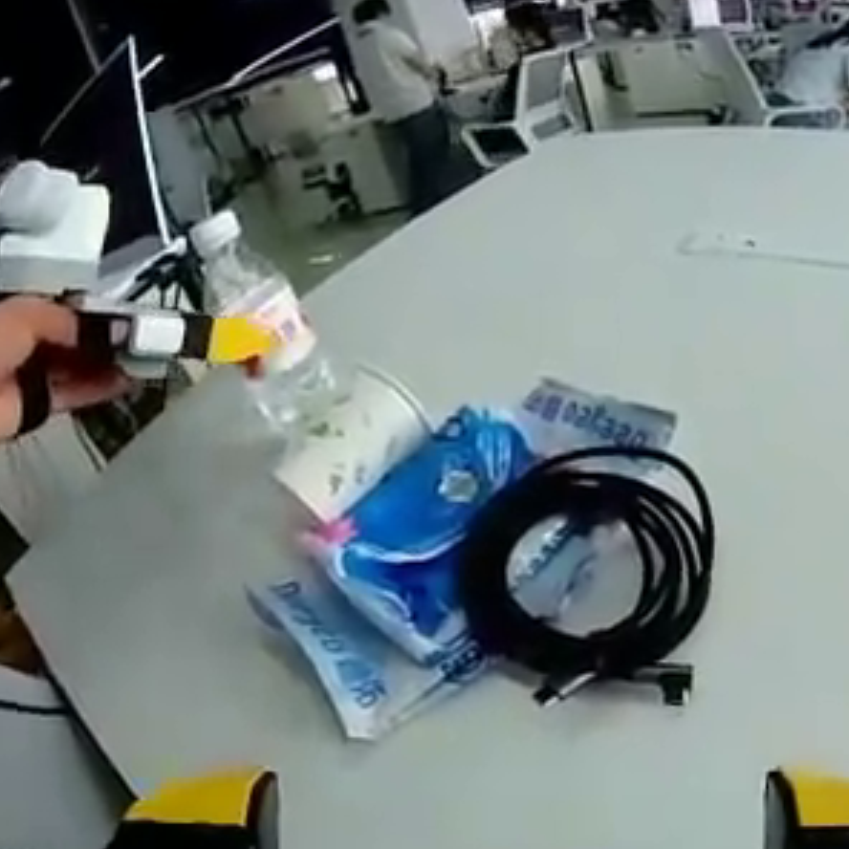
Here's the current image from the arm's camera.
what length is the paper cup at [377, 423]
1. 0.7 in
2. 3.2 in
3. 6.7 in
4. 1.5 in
2
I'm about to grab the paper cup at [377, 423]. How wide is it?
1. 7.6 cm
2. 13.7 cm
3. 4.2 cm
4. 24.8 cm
3
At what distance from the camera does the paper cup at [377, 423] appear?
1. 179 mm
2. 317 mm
2
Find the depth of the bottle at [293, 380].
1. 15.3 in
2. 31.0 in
1
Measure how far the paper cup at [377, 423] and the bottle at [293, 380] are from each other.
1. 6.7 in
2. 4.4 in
2
